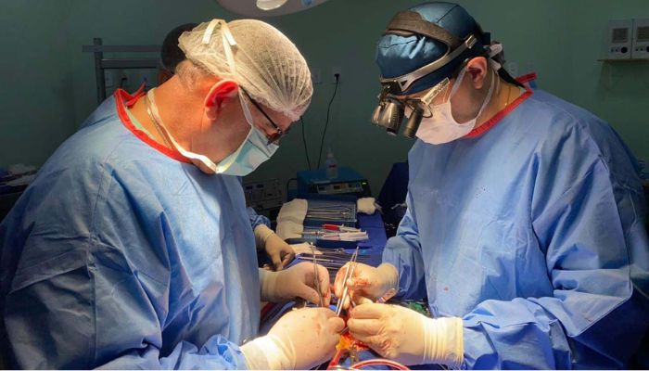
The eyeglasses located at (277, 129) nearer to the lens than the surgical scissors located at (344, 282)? Yes
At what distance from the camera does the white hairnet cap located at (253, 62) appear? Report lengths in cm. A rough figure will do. Roughly 110 centimetres.
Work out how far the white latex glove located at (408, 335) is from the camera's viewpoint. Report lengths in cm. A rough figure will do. The camera is 116 centimetres from the white latex glove located at (408, 335).
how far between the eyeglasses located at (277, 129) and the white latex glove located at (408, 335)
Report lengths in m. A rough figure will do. Estimated: 0.41 metres.
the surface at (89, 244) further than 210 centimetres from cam No
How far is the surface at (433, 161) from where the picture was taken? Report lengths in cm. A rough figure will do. I'd estimate 145 centimetres.
